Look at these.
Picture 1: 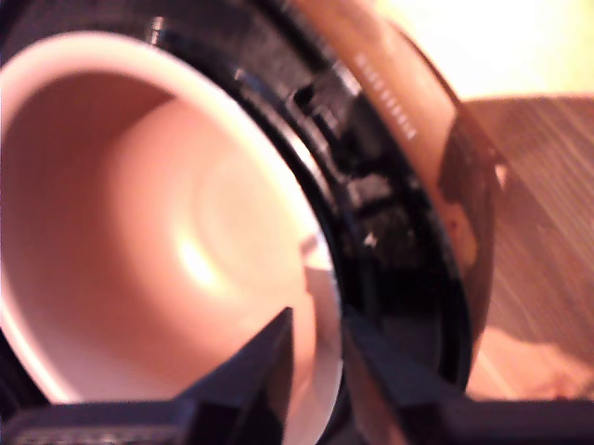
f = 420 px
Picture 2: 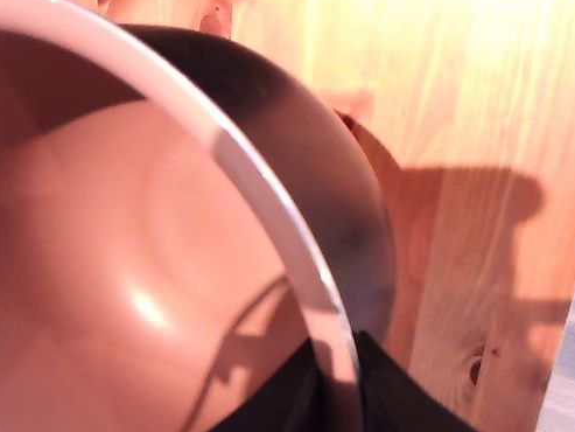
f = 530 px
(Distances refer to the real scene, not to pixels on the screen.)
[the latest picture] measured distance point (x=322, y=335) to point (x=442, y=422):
0.028 meters.
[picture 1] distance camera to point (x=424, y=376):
0.087 meters.
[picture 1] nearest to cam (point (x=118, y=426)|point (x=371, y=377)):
Point (x=118, y=426).
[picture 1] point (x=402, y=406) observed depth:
0.072 meters.
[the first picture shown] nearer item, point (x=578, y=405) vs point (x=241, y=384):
Point (x=578, y=405).
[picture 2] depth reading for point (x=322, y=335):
0.104 meters.
